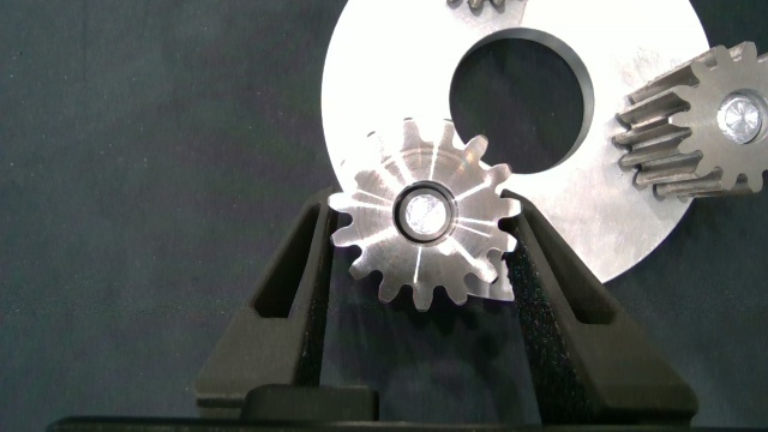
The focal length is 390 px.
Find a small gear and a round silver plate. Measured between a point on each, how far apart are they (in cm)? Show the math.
Small gear: pixel (425, 204), depth ≈ 10.0 cm
Round silver plate: pixel (403, 41), depth ≈ 13.5 cm
Gap across the image ≈ 5.8 cm
Depth gap = 13.5 - 10.0 = 3.5 cm
Straight-line distance = sqrt(gap across the image^2 + depth gap^2) = sqrt(5.8^2 + 3.5^2) = 6.8 cm
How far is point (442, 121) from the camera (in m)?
0.102
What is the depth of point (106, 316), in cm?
13.3
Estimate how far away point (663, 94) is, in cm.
11.7
